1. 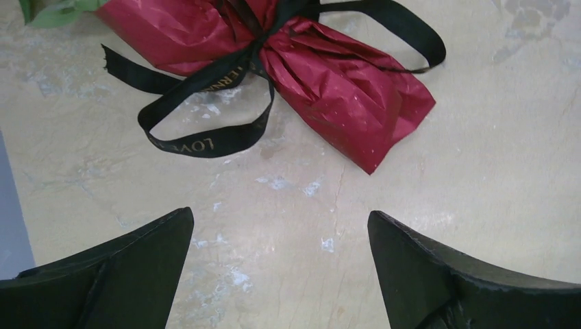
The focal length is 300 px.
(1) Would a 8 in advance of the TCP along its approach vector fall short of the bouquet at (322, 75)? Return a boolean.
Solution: False
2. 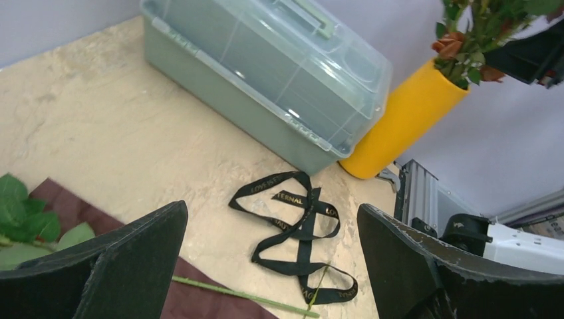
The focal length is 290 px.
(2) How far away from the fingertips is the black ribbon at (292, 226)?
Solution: 14.2 in
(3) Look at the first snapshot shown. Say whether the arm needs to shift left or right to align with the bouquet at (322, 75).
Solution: Right
